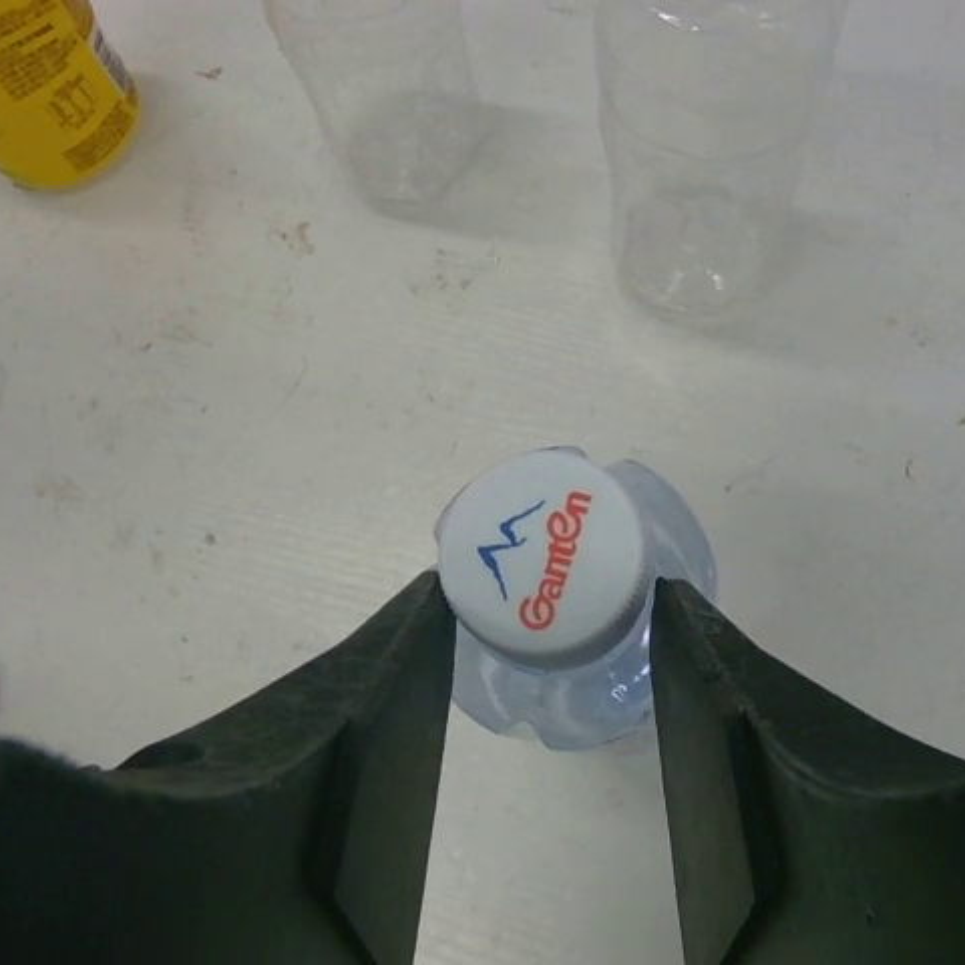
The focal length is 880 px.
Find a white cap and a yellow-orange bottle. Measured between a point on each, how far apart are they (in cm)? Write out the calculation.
White cap: at (541, 541), depth ≈ 12.3 cm
Yellow-orange bottle: at (9, 69), depth ≈ 31.2 cm
Offset across the image ≈ 25.3 cm
Depth offset = 31.2 − 12.3 = 18.9 cm
Straight-line distance = √(offset across the image² + depth offset²) = √(25.3² + 18.9²) = 31.6 cm
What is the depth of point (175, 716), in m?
0.303
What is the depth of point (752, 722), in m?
0.083
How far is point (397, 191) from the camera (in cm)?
35.5
